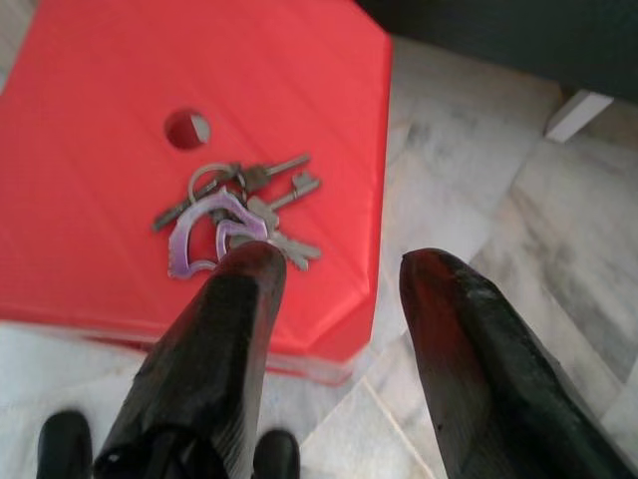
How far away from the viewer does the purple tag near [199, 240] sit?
24.5 cm
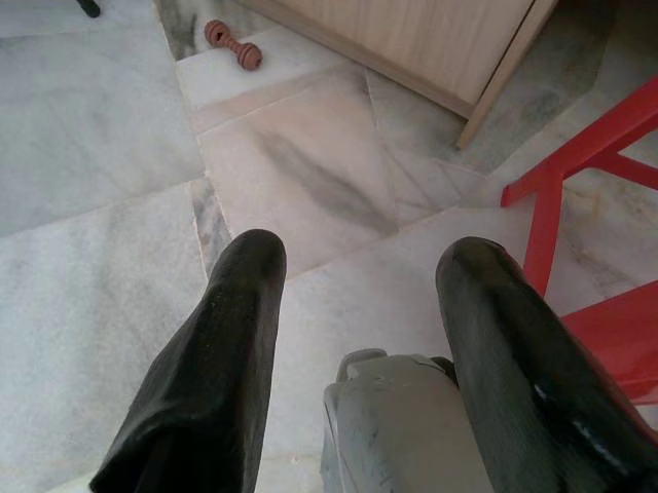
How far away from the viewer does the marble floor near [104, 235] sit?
59.0 cm
